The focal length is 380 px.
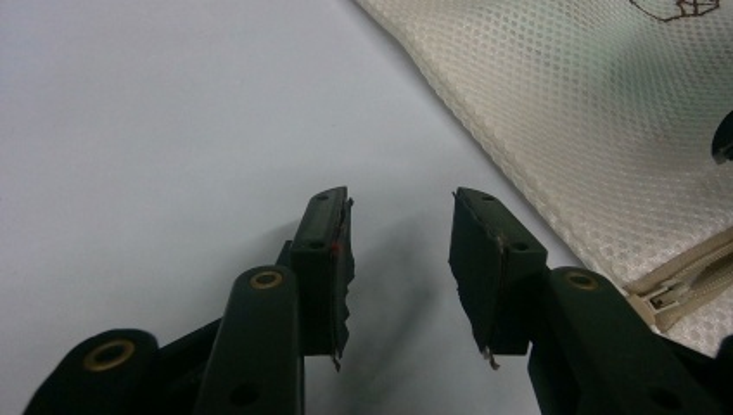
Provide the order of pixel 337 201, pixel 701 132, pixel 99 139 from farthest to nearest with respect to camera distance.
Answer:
pixel 701 132
pixel 99 139
pixel 337 201

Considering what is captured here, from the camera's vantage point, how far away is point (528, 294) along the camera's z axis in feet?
0.238

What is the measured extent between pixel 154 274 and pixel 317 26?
0.130m

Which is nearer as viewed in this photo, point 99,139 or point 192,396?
point 192,396

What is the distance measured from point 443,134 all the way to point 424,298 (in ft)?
0.225

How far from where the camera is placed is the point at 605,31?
0.578 ft

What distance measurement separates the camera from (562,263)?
0.128 m

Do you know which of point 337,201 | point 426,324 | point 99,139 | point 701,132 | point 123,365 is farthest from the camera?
point 701,132

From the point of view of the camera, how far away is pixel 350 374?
0.105 m

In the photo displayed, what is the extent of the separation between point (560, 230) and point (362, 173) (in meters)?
0.074

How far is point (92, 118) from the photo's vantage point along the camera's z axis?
0.141 m

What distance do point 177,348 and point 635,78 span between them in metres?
0.203

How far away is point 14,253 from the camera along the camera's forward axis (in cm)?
11.4

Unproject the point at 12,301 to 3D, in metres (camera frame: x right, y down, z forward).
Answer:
(-0.102, 0.027, 0.107)

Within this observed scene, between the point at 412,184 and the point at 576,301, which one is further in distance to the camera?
the point at 412,184

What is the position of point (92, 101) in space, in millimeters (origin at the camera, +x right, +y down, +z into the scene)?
(-107, -42, 145)

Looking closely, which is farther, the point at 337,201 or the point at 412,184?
the point at 412,184

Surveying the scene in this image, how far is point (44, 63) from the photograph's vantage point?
0.499ft

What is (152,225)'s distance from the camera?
122mm

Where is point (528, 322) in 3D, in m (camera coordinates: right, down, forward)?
(0.032, 0.023, 0.074)

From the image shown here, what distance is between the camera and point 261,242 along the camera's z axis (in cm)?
12.3

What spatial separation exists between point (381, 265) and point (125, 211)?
0.087 meters

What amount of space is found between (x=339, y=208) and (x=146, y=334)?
47 mm
